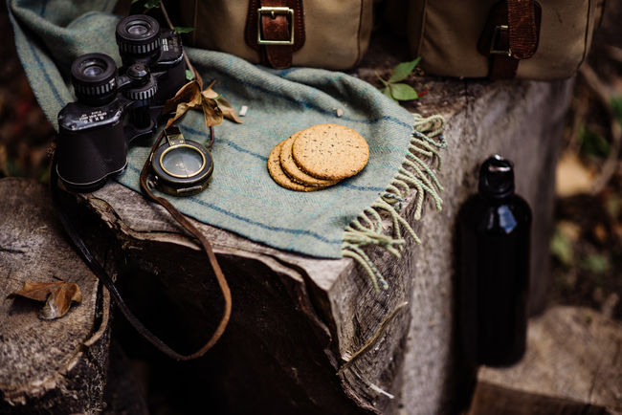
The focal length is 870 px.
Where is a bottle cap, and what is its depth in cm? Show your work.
Pixel: (497, 177)
Endpoints: (496, 197), (497, 154)
Apparent size = sqrt((497 - 496)^2 + (197 - 154)^2) = 43 px
Physical size ≈ 4.4 cm
Depth = focal length * physical size / apparent size = 870 * 4.4 / 43 = 89.0 cm
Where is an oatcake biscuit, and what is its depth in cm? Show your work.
Pixel: (330, 151)
Endpoints: (292, 148), (368, 155)
Apparent size = sqrt((368 - 292)^2 + (155 - 148)^2) = 76 px
Physical size ≈ 7.2 cm
Depth = focal length * physical size / apparent size = 870 * 7.2 / 76 = 82.4 cm
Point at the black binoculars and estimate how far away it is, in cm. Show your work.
Pixel: (117, 102)
Endpoints: (67, 186), (159, 26)
Apparent size = sqrt((159 - 67)^2 + (186 - 26)^2) = 185 px
Physical size ≈ 17.0 cm
Depth = focal length * physical size / apparent size = 870 * 17.0 / 185 = 79.9 cm
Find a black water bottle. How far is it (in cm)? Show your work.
Pixel: (495, 269)
Endpoints: (493, 364), (497, 156)
Apparent size = sqrt((497 - 493)^2 + (364 - 156)^2) = 208 px
Physical size ≈ 23.2 cm
Depth = focal length * physical size / apparent size = 870 * 23.2 / 208 = 97.0 cm
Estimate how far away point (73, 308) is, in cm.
79.2
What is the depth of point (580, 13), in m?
0.88
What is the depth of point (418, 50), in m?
0.93
